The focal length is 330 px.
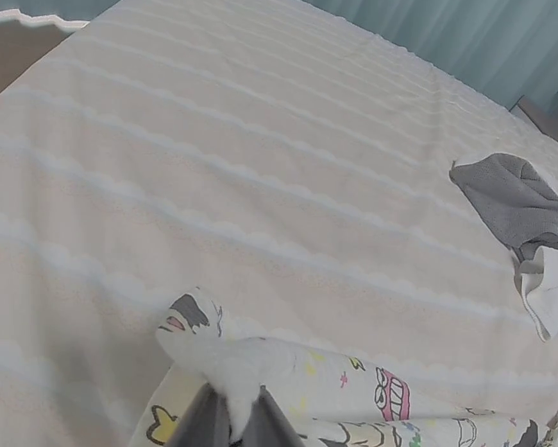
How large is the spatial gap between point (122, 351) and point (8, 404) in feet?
0.244

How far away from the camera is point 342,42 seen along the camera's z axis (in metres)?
0.747

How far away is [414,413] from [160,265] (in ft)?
0.657

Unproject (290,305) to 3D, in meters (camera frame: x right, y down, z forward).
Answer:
(0.009, 0.062, 0.249)

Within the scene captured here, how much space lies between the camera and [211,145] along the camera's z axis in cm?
32.5

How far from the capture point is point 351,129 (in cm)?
46.1

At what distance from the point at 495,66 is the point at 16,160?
1.767 meters

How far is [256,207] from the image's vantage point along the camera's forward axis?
0.297 metres

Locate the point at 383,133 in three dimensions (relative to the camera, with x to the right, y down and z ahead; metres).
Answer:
(0.163, -0.137, 0.496)

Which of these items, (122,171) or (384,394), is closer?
(384,394)

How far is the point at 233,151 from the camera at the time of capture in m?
0.333

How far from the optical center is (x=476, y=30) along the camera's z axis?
3.882 feet

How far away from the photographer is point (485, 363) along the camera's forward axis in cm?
29.2

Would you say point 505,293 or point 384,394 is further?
point 505,293

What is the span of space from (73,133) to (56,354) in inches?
7.96

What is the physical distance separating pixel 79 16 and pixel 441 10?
4.940ft

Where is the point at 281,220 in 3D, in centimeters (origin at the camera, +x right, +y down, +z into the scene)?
(0.2, -0.3, 29.9)

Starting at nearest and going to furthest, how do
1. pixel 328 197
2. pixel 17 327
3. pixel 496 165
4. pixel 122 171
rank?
1. pixel 17 327
2. pixel 122 171
3. pixel 328 197
4. pixel 496 165

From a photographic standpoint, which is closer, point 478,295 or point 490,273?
point 478,295

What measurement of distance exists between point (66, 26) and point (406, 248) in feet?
5.220

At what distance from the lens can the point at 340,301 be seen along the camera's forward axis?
270mm

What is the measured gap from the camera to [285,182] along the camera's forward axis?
33.4 centimetres

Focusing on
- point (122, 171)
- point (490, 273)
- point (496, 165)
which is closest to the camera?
point (122, 171)
